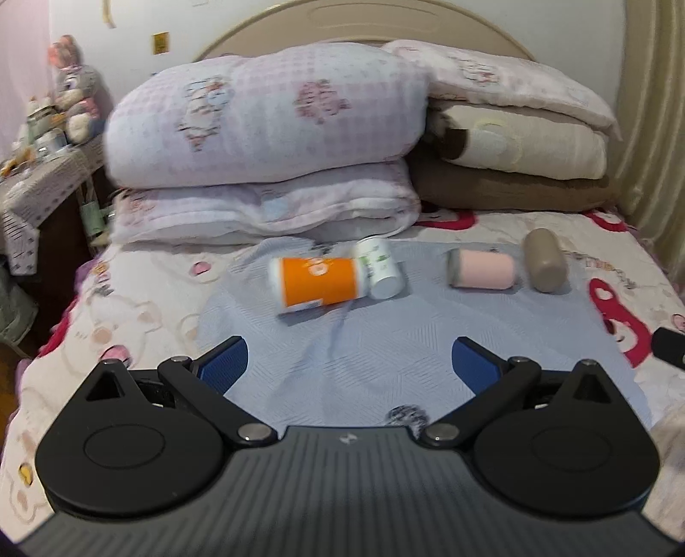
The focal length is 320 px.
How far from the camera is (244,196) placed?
0.580 m

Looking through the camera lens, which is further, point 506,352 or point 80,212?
point 80,212

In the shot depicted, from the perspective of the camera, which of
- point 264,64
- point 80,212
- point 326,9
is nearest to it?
point 264,64

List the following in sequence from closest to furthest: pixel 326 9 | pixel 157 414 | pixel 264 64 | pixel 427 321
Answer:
1. pixel 157 414
2. pixel 427 321
3. pixel 264 64
4. pixel 326 9

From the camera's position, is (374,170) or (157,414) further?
(374,170)

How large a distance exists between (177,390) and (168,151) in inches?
20.96

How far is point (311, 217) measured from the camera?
58.2 cm

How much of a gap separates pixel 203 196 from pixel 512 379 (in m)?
0.596

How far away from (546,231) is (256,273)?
0.531m

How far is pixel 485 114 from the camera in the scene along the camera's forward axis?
1.917ft

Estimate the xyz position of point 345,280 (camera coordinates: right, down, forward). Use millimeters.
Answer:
(-1, 19, 449)

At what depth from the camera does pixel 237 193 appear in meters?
0.576

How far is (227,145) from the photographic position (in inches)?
19.13

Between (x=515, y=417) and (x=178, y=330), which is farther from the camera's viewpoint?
(x=178, y=330)

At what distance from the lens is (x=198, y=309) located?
48.8 cm

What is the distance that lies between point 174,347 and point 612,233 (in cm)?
103.6

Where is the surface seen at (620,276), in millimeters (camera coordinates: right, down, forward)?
(636, 22, 535)

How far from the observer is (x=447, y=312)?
1.527 ft

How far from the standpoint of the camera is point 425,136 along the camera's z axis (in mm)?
680

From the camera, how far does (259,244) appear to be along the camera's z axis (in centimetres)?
57.6

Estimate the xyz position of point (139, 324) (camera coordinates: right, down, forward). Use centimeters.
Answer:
(-35.2, 9.8, 45.7)

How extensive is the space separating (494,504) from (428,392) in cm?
35.4

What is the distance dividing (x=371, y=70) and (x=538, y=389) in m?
0.533
